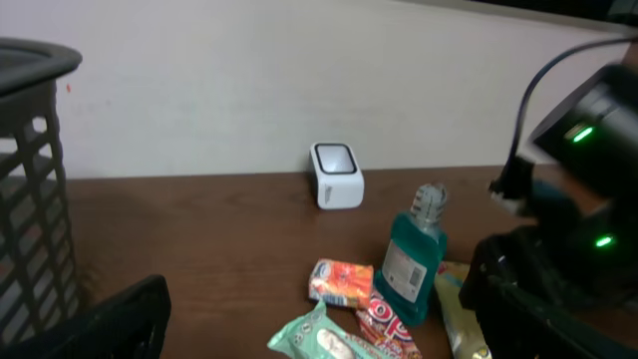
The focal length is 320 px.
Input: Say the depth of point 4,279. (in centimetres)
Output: 20.5
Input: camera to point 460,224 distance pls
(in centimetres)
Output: 60.5
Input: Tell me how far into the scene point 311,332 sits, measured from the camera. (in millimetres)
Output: 332
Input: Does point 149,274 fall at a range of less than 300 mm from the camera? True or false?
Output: False.
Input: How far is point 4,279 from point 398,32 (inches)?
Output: 25.9
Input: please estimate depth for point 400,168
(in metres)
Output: 0.794
